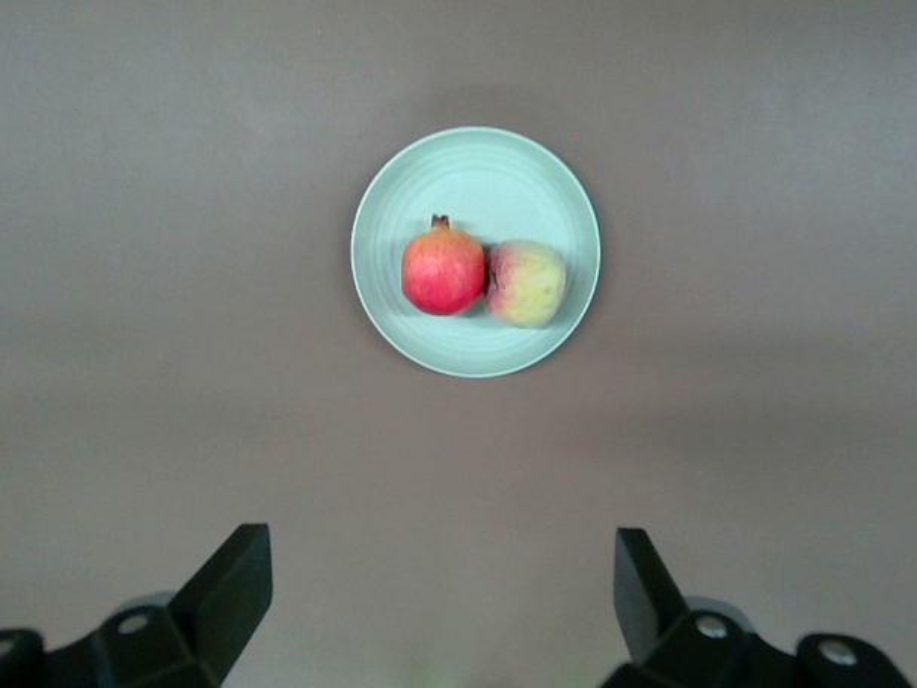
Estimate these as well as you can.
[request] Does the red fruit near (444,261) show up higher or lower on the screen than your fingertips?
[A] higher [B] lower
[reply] [A] higher
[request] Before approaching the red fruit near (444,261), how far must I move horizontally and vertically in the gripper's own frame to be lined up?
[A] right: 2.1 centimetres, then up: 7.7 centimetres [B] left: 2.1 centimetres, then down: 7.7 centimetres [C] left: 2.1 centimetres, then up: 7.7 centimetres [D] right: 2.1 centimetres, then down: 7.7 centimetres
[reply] [C] left: 2.1 centimetres, then up: 7.7 centimetres
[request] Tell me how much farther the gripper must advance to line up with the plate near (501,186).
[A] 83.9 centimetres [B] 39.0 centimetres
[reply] [B] 39.0 centimetres
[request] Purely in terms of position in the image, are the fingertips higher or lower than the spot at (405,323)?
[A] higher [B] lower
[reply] [B] lower
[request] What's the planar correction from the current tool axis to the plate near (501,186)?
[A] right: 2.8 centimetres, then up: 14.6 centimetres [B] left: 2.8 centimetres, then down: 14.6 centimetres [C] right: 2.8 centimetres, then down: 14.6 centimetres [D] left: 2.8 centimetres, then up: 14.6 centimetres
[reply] [A] right: 2.8 centimetres, then up: 14.6 centimetres
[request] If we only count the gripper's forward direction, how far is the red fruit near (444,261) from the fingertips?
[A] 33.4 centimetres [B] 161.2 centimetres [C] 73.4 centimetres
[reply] [A] 33.4 centimetres
